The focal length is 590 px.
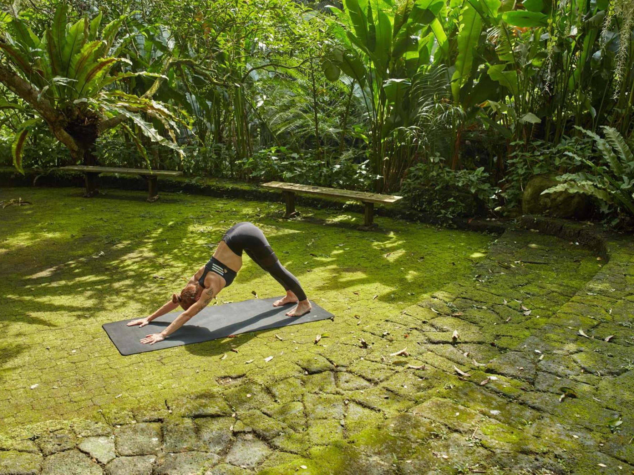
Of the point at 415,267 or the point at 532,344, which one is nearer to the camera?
the point at 532,344

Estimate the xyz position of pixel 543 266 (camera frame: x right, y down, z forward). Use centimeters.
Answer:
(211, 27, 553)

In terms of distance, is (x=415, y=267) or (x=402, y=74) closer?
(x=415, y=267)

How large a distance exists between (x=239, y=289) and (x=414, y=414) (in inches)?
109

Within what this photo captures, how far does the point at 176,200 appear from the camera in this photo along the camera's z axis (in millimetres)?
9205

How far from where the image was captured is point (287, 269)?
578 centimetres

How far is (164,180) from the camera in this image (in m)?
10.1

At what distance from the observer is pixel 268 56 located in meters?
9.14

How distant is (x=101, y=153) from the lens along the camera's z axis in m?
10.4

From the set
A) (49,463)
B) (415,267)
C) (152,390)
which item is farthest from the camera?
(415,267)

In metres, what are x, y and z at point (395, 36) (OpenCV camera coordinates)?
(1.01, -2.60, 7.61)

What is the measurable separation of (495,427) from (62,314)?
342 cm

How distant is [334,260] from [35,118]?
14.0ft

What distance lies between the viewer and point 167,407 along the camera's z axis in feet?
10.3

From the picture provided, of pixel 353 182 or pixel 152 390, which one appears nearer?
pixel 152 390

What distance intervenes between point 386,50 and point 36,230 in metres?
4.99

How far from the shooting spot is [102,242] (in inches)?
264

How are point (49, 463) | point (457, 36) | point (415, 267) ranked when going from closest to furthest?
point (49, 463) < point (415, 267) < point (457, 36)

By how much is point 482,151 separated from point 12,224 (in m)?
6.30

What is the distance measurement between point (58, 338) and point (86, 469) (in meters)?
1.78

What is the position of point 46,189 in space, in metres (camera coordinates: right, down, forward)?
(-4.69, -0.83, 10.06)

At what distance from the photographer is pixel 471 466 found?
7.94 feet

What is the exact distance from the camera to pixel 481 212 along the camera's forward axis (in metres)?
7.44
